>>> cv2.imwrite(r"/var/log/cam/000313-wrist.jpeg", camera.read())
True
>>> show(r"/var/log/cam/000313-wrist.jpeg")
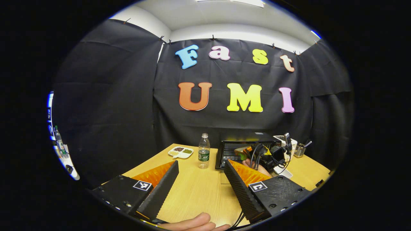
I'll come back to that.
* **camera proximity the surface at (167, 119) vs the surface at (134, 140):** The surface at (134, 140)
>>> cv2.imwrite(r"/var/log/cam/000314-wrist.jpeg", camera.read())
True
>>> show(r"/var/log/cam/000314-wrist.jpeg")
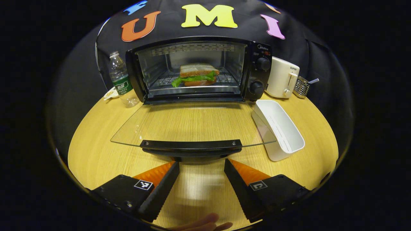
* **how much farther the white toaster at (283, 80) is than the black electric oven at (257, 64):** 62 mm
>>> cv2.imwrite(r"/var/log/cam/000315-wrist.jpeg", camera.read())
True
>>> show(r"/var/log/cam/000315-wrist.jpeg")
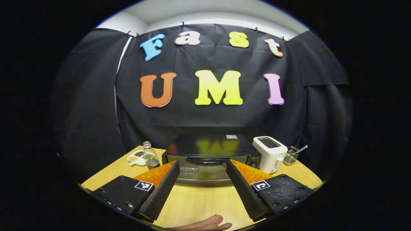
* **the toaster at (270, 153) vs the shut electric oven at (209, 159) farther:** The toaster
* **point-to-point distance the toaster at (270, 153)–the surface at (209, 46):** 944 mm
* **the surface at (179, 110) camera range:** 729 mm
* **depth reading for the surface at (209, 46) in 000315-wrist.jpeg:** 677 mm
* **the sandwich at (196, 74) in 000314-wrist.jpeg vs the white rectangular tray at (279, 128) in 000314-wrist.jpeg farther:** The sandwich
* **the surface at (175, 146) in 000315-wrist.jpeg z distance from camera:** 355 mm
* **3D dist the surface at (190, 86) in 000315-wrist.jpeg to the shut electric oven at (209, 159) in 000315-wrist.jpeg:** 606 mm
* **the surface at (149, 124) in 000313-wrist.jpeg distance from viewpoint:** 832 mm
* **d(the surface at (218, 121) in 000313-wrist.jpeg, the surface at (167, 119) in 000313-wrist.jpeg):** 472 mm
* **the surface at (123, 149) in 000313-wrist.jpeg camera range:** 564 mm
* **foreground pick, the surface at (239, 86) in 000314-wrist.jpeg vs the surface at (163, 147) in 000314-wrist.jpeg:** The surface at (163, 147) in 000314-wrist.jpeg
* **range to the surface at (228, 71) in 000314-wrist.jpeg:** 313 mm
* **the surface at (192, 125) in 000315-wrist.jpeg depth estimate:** 737 mm
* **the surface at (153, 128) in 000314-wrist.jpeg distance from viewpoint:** 212 mm
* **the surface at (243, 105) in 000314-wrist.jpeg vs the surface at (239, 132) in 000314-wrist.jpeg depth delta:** 64 mm
